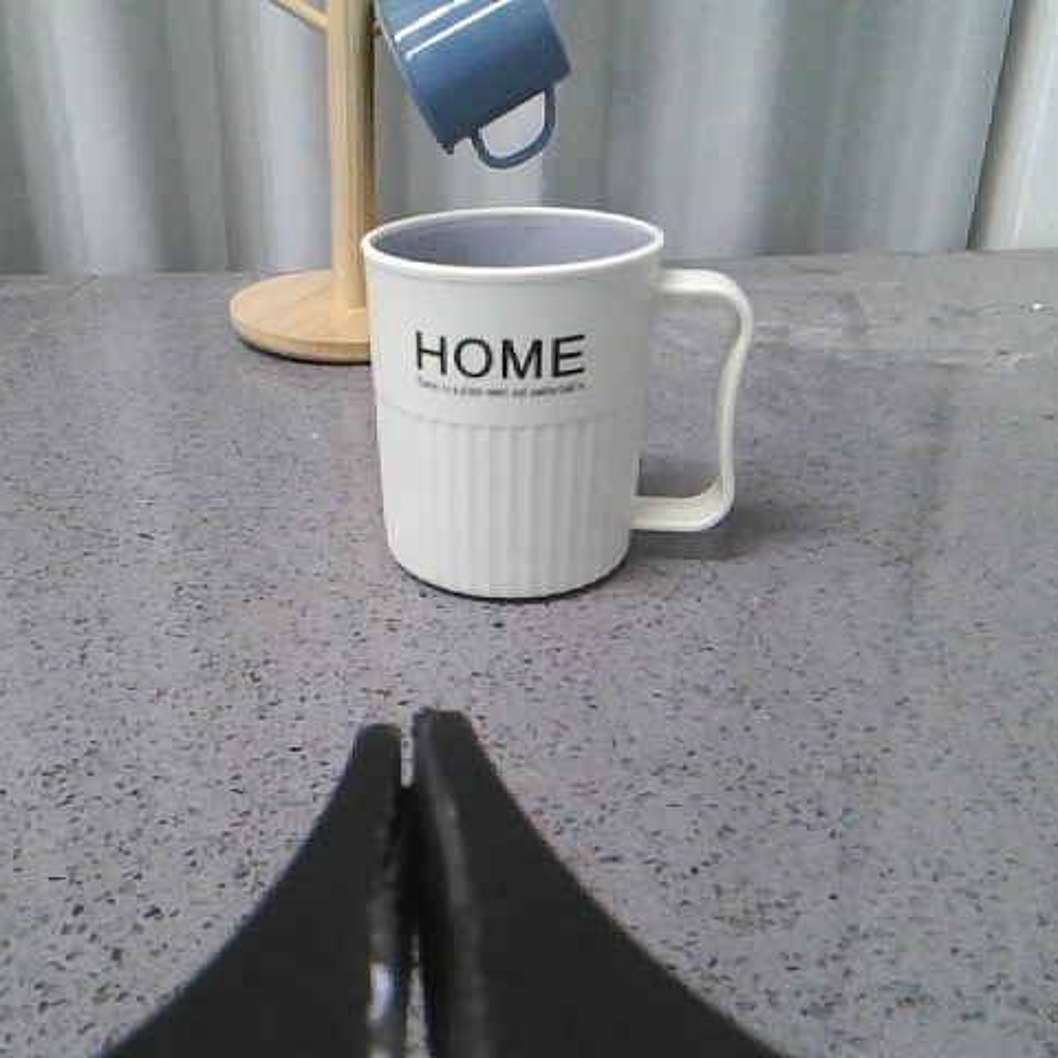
To bring the camera into contact with one of the blue mug or the cup, which needs more travel? -> the blue mug
Which sideways nudge to the blue mug is the risky one with the wooden mug tree nearby, right or left from the camera's view? -> left
To push the blue mug toward the wooden mug tree, should I put my hand on the right or left side of the blue mug, as seen from the camera? -> right
If the two were slid sideways, each keeping its distance from the camera, until they overlapped in the picture, which of the blue mug or the cup would be partly hidden? -> the blue mug
